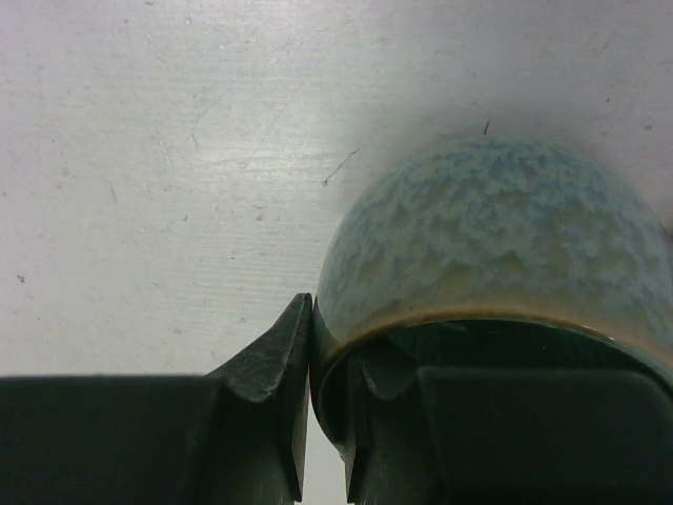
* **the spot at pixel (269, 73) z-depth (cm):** 15.2
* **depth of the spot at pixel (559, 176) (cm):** 9.0
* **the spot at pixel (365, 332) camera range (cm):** 9.0
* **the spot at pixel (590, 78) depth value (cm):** 13.9
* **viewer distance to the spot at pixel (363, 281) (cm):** 9.3
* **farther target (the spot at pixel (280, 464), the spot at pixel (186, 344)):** spot at pixel (186, 344)
